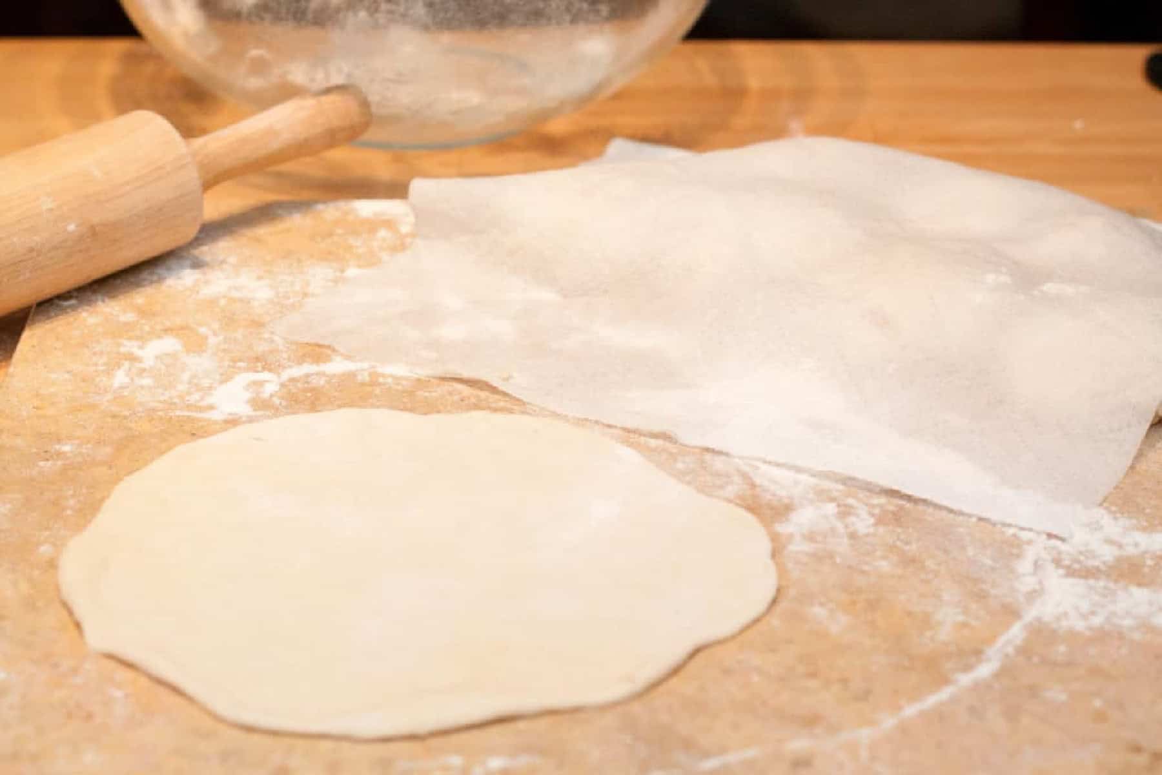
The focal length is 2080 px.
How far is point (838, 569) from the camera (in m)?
0.643
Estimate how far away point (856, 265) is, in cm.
77.0
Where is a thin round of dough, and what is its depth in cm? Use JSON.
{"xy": [408, 572], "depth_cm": 62.3}
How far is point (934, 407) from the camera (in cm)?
71.8
